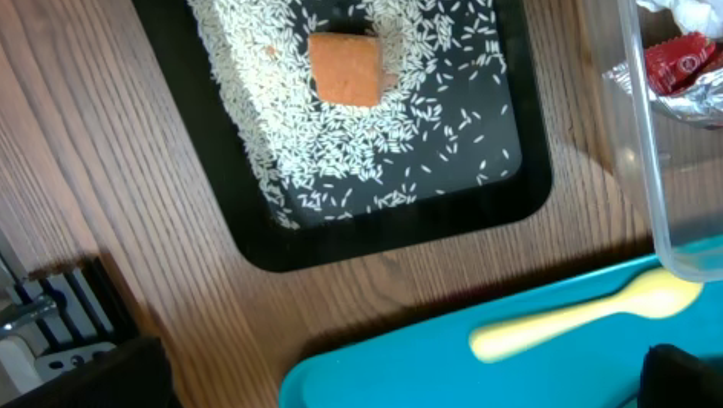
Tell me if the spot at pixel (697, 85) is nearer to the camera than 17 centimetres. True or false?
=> False
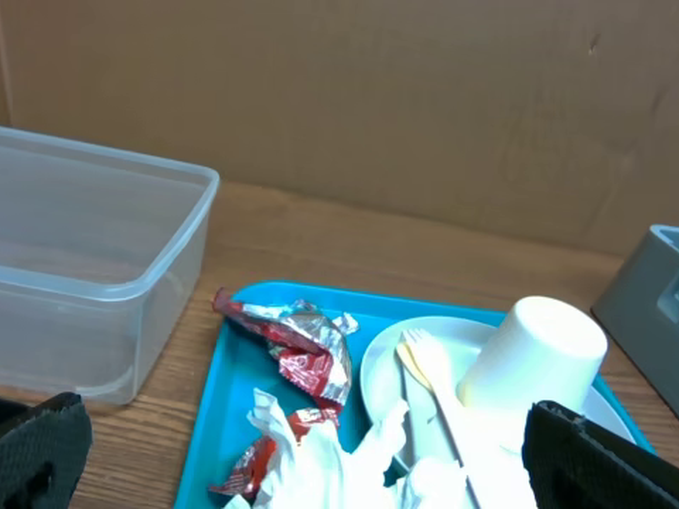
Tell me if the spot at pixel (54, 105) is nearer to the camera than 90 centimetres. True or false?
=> True
